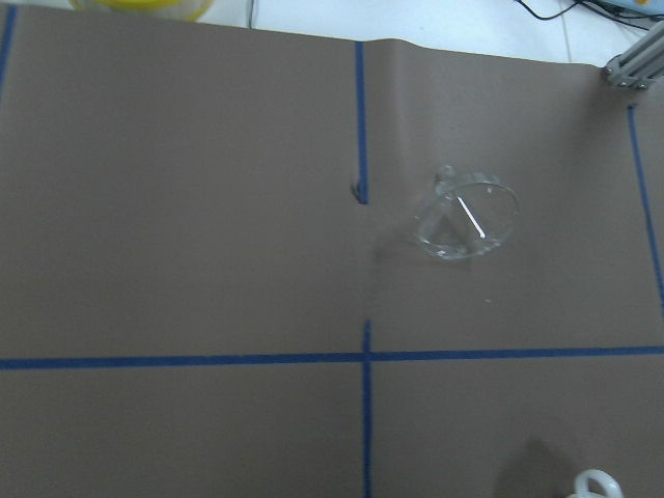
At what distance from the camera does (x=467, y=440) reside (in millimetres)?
517

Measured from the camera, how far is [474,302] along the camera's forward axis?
55.7 cm

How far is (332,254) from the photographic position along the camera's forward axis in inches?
21.10

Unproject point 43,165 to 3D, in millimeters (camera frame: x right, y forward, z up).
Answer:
(-297, 495, 88)

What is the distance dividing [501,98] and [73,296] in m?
0.560

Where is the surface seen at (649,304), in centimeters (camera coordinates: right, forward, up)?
(40.1, 60.5, -6.7)

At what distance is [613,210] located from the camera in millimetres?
628

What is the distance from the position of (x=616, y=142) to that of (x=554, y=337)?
0.963 ft

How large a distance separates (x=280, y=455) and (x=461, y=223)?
32.9 cm

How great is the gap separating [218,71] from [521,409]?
1.699 ft

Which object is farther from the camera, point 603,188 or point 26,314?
point 603,188

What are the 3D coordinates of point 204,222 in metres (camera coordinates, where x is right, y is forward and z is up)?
(-0.136, 0.515, 0.030)

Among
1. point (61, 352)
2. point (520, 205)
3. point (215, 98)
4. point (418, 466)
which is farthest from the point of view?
point (520, 205)

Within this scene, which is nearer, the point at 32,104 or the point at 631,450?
the point at 32,104

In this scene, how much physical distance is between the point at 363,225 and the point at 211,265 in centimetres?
17.5

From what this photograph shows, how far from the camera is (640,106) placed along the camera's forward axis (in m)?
0.679

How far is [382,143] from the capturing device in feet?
1.910

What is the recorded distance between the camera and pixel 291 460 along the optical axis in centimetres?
47.7

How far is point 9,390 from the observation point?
0.442m

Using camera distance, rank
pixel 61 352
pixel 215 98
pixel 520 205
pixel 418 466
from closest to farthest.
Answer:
pixel 61 352, pixel 418 466, pixel 215 98, pixel 520 205

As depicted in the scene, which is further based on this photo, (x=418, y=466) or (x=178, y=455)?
(x=418, y=466)

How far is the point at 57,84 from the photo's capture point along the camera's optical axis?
517 millimetres

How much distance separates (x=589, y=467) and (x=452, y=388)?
183 millimetres
